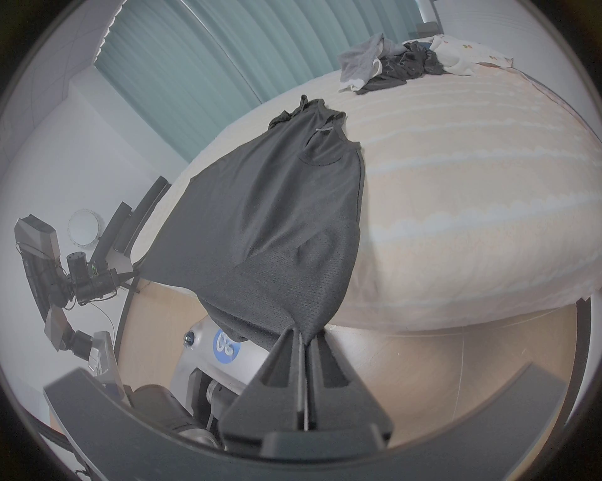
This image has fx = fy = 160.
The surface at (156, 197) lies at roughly 70 in from the camera.
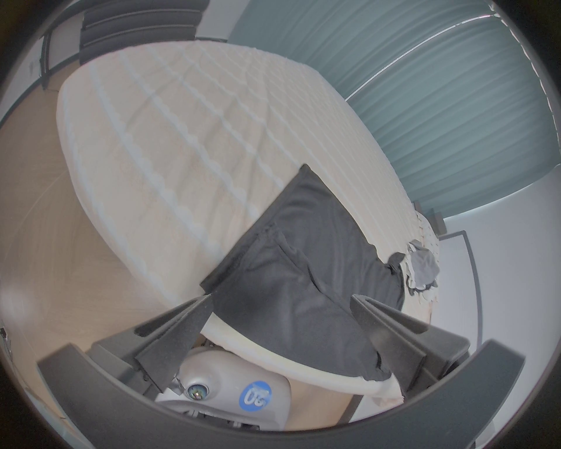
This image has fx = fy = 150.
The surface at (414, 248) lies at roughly 24 in from the camera.
